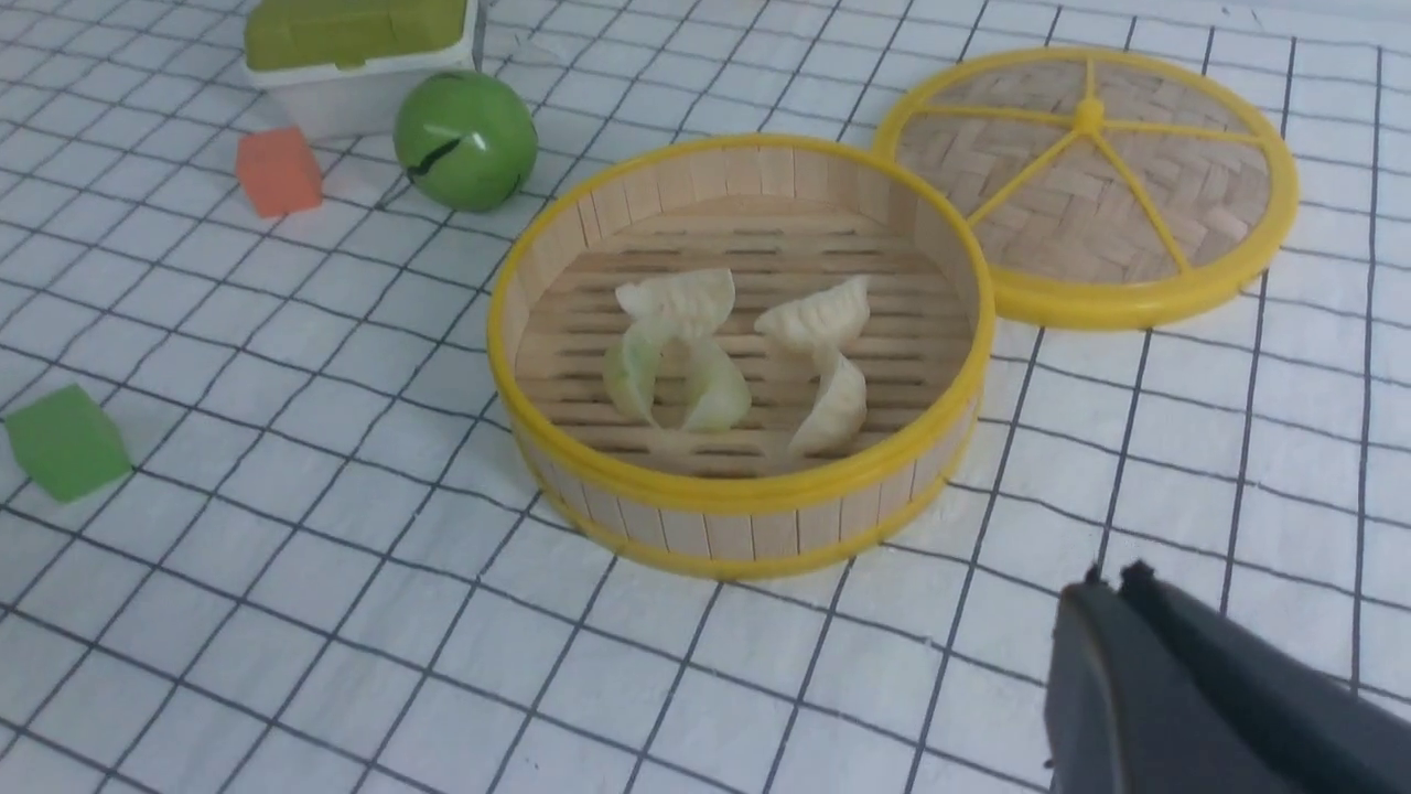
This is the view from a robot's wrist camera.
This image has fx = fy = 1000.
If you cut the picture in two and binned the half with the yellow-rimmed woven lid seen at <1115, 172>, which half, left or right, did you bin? right
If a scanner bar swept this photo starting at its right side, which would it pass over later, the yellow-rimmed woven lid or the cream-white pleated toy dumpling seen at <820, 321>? the cream-white pleated toy dumpling
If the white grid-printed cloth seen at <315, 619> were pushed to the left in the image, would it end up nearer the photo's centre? no
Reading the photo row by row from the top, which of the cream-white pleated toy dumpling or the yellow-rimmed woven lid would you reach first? the yellow-rimmed woven lid
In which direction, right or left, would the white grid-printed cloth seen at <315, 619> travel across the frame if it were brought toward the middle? right
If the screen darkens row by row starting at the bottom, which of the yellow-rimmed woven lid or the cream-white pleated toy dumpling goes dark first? the cream-white pleated toy dumpling
